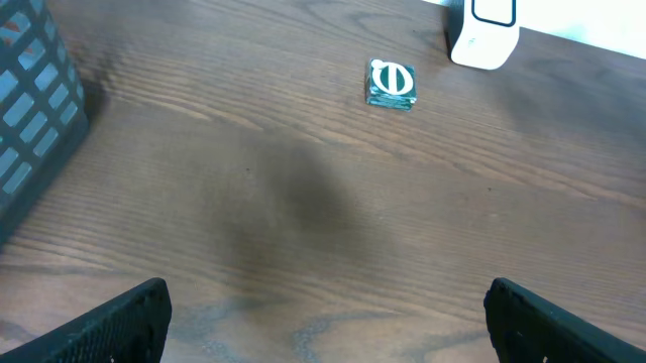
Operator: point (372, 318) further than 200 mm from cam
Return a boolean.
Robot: True
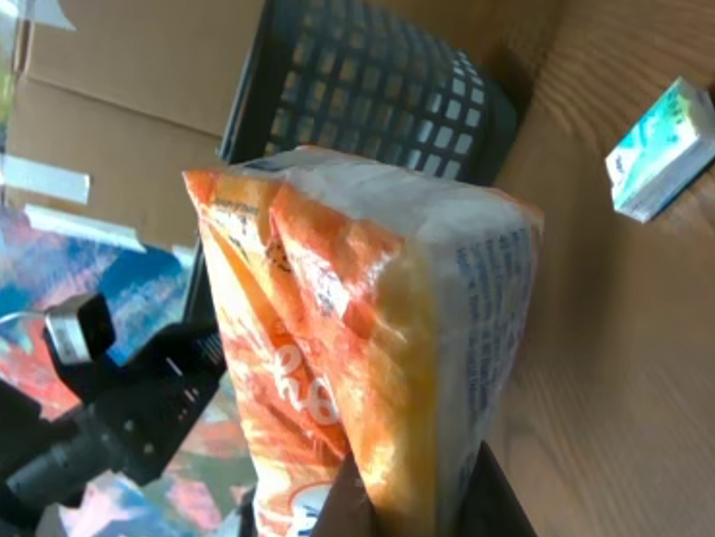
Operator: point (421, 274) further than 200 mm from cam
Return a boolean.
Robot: False
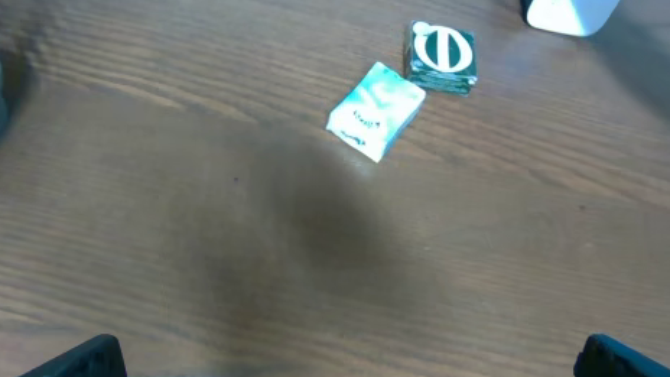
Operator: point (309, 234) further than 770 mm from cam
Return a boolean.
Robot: False
